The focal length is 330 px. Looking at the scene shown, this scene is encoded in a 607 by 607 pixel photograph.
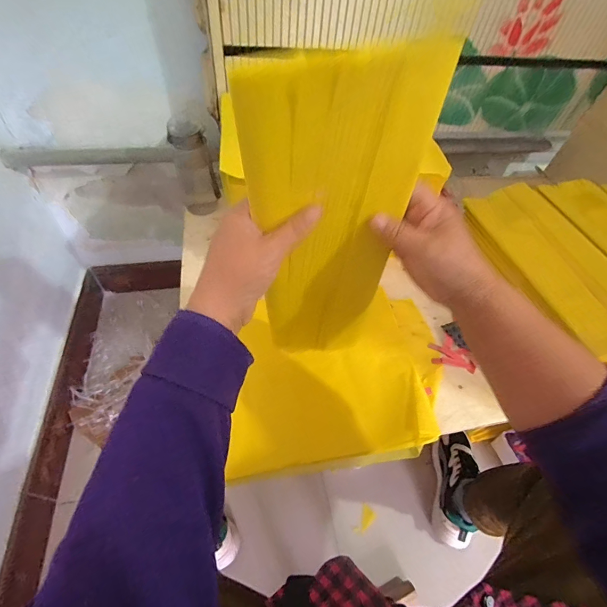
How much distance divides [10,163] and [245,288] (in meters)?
0.82

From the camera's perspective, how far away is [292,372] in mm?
490

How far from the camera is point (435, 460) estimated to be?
32.82 inches

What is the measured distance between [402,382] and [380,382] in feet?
0.10

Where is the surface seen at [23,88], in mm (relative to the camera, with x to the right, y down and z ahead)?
(-554, -426, 652)

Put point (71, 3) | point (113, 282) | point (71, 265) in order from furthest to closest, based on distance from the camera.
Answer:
point (113, 282)
point (71, 265)
point (71, 3)

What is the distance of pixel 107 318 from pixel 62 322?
19.4cm

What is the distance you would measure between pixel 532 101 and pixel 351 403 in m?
0.85

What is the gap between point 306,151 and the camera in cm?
20.7

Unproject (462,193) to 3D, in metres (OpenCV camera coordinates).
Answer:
(0.386, -0.266, 0.797)

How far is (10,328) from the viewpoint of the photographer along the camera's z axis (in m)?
0.67

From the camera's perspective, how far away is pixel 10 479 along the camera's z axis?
24.09 inches

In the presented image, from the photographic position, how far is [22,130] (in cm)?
70.7

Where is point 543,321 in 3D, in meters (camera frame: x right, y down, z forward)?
(0.189, 0.015, 0.260)

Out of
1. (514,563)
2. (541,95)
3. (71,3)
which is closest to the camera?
(514,563)

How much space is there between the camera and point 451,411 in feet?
1.59

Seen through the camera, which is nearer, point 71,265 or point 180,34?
point 180,34

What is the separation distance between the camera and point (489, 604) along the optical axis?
1.095 ft

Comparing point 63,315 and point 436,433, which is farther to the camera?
point 63,315

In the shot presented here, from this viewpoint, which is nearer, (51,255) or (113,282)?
(51,255)

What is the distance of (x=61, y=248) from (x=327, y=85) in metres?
0.94

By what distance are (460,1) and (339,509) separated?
1068 mm

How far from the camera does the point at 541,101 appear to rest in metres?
0.81
